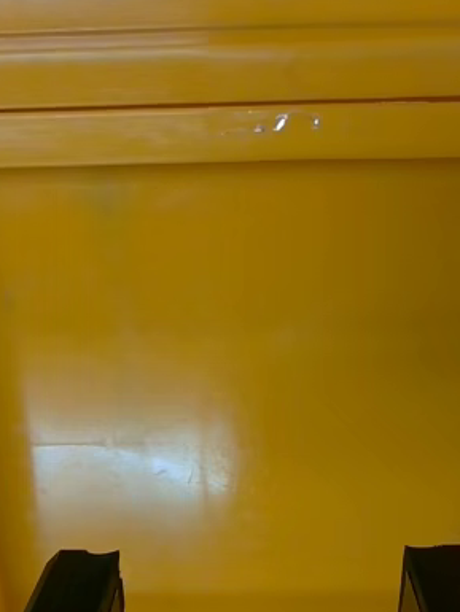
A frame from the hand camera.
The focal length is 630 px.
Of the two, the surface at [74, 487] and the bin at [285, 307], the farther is the surface at [74, 487].
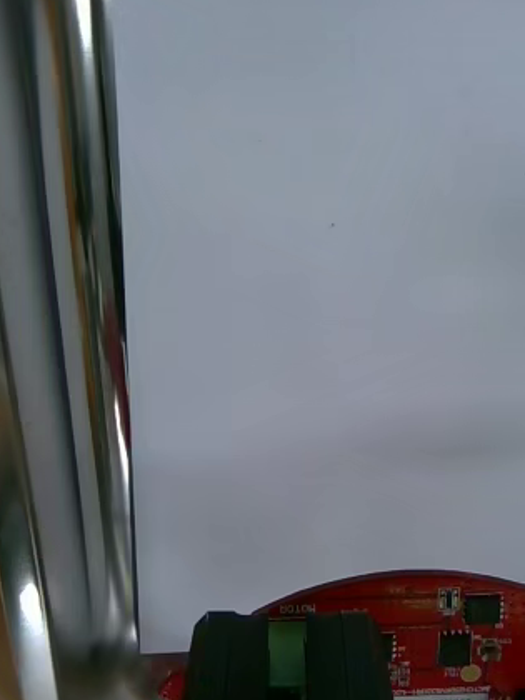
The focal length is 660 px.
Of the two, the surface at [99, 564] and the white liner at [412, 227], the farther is the surface at [99, 564].
